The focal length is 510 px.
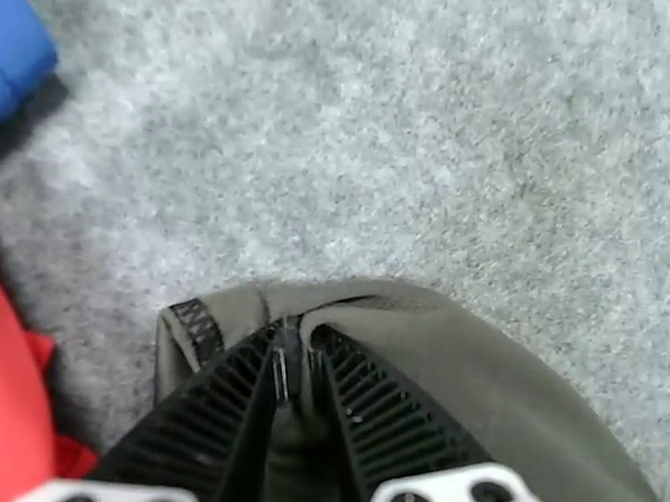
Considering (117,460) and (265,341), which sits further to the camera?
(265,341)

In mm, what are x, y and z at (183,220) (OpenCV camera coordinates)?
(-35, -7, 116)

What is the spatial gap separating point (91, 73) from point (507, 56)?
0.096 meters

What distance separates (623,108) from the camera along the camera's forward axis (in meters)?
0.137

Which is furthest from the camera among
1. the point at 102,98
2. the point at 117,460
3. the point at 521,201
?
the point at 521,201

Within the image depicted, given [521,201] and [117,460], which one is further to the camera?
[521,201]

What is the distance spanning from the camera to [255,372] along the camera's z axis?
0.106 m

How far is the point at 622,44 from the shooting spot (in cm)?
13.4

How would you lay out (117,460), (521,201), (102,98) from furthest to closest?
(521,201)
(102,98)
(117,460)

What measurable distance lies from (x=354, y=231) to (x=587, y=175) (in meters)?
0.065

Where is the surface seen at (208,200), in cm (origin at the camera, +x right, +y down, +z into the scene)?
(-2.9, -1.2, 11.7)

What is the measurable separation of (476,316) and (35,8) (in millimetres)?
123

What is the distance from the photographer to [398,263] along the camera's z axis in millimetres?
130

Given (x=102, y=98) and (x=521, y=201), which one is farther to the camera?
(x=521, y=201)

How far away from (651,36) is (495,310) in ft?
0.268

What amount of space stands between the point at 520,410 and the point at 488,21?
0.097 metres

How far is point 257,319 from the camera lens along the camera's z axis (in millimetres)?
120

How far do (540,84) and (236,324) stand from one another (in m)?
0.096

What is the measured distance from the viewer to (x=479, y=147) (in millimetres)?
130

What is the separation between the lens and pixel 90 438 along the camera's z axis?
121 millimetres

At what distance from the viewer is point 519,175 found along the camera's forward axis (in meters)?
0.134

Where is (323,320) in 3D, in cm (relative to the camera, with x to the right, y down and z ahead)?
(-0.3, 1.6, 12.0)

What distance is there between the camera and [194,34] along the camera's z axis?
11.0 cm
